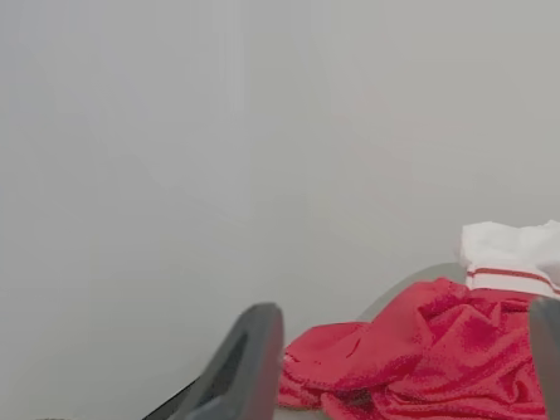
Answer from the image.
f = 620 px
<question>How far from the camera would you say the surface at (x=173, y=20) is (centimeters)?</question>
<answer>80</answer>
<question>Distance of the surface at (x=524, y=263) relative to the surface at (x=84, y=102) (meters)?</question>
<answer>0.52</answer>
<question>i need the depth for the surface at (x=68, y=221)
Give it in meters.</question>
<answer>0.74</answer>
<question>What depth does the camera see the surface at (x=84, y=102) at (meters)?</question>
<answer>0.72</answer>
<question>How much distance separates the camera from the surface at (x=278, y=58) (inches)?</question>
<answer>34</answer>
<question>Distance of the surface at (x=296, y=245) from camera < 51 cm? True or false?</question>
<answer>False.</answer>
